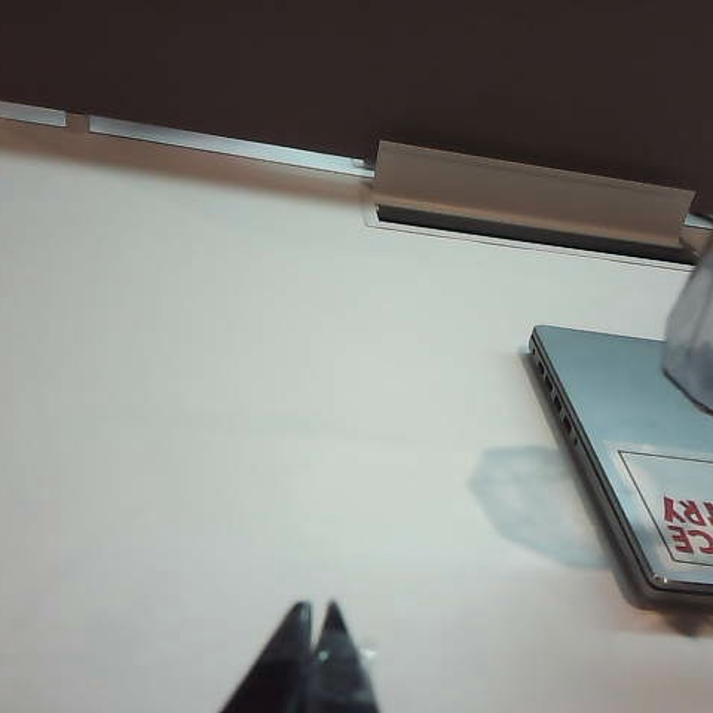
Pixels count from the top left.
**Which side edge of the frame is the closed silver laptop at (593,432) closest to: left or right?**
right

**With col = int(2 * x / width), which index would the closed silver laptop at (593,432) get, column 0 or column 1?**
column 1

